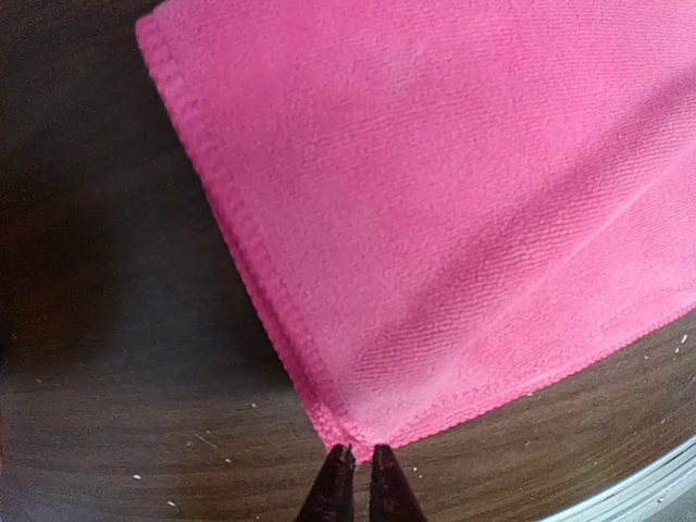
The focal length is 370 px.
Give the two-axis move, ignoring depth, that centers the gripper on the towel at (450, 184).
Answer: Right by 2.2 centimetres; up by 7.0 centimetres
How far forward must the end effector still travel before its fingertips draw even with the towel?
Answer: About 2.7 centimetres
